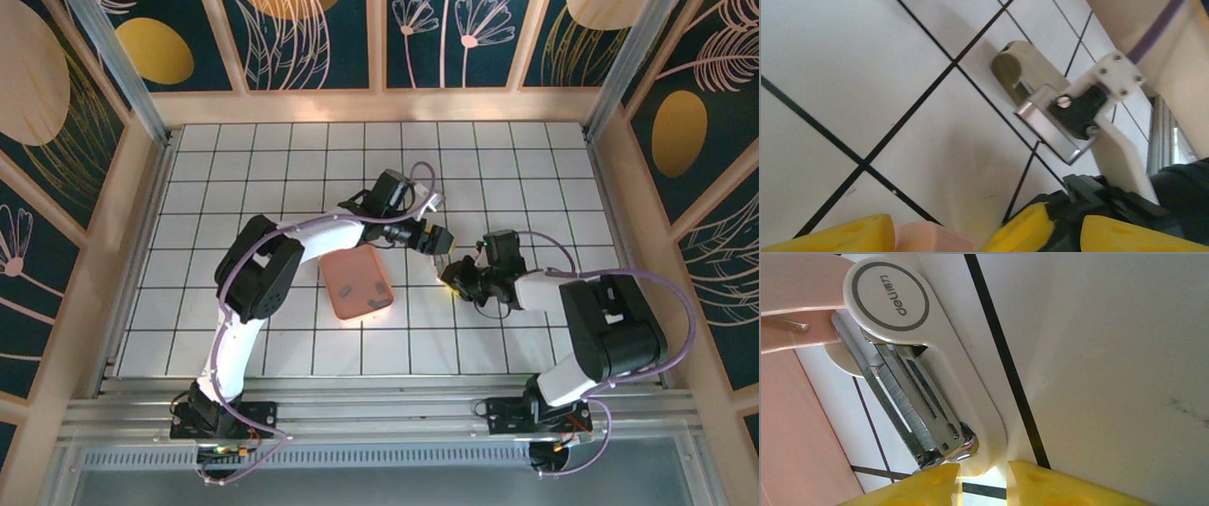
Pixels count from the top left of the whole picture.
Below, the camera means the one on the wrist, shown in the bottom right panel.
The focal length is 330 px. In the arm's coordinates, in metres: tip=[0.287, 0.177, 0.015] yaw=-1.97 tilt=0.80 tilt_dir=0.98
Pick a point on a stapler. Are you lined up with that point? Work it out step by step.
Stapler: at (891, 306)
Going straight down, the gripper lands at: (984, 478)
Offset right in the picture ≈ -0.019 m
Offset up in the picture ≈ 0.050 m
Picture right, in the arm's axes = (cos(yaw), sin(yaw)) = (cos(-1.97), sin(-1.97)) = (-0.389, -0.921)
Picture up, in the arm's axes = (-sin(yaw), cos(yaw)) = (0.921, -0.389)
Move = offset right × picture right + offset up × picture up = -0.019 × (-0.389, -0.921) + 0.050 × (0.921, -0.389) = (0.053, -0.002) m
New position = tip + move = (0.287, 0.177) + (0.053, -0.002) = (0.340, 0.175) m
Length of the move = √(0.053² + (-0.002)²) = 0.053 m
Lined up (within 0.02 m)? 0.053 ≥ 0.02, so no
